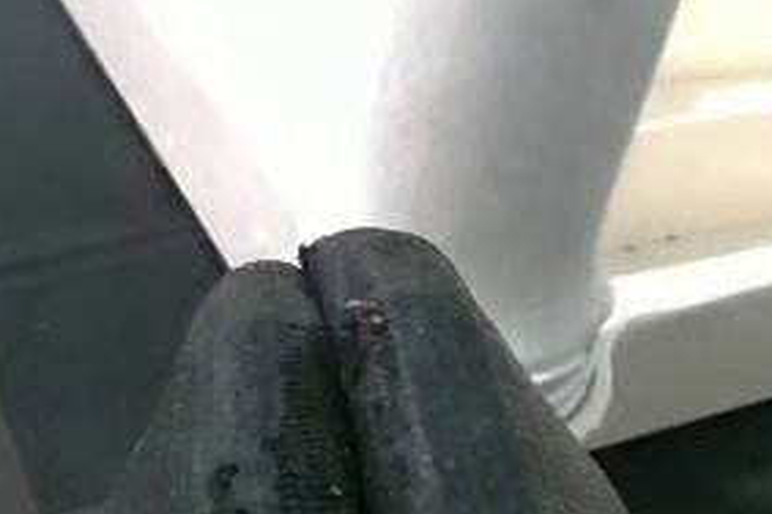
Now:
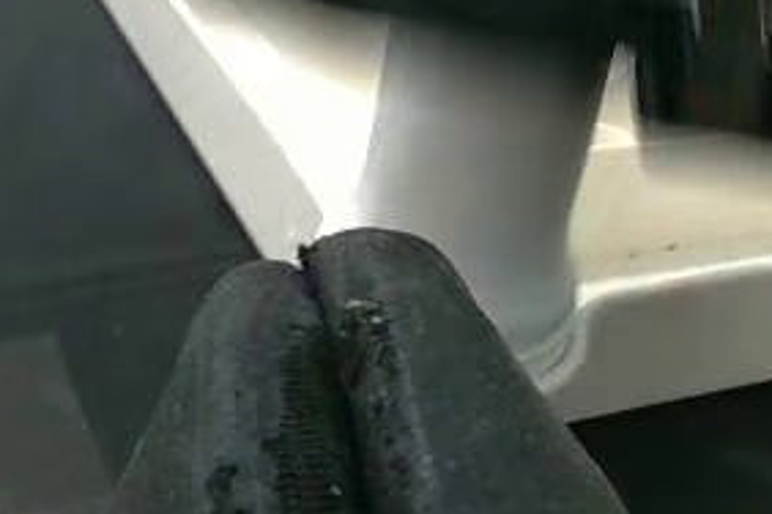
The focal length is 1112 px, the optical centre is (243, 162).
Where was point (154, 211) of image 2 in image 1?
[87, 188]
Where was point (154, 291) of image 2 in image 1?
[86, 278]
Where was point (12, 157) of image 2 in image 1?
out of view
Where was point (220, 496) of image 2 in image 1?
on the gripper
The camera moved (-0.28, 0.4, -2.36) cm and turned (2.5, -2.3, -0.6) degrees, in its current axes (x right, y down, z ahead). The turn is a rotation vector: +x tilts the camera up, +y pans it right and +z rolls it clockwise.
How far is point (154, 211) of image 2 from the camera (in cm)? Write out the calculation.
Match in image 1: (87, 188)
Lens distortion: small
Corrected for the turn = (87, 188) rotated by (-2.5, 2.3, 0.6) degrees = (132, 235)
Shift in y = 235 - 211 = 24 px
Pixels from centre = 235 - 162 = 73 px
Depth = (focal length · move down - pixels from centre · move ahead) / shift = (1112 · 0.4 - 73 · (-2.36)) / 24 = (444.8 - (-172.28)) / 24 = 617.08 / 24 = 25.7 cm
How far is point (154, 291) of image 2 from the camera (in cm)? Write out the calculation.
Match in image 1: (86, 278)
Lens distortion: small
Corrected for the turn = (86, 278) rotated by (-2.5, 2.3, 0.6) degrees = (129, 325)
Shift in y = 325 - 291 = 34 px
Pixels from centre = 325 - 162 = 163 px
Depth = (focal length · move down - pixels from centre · move ahead) / shift = (1112 · 0.4 - 163 · (-2.36)) / 34 = (444.8 - (-384.68)) / 34 = 829.48 / 34 = 24.4 cm
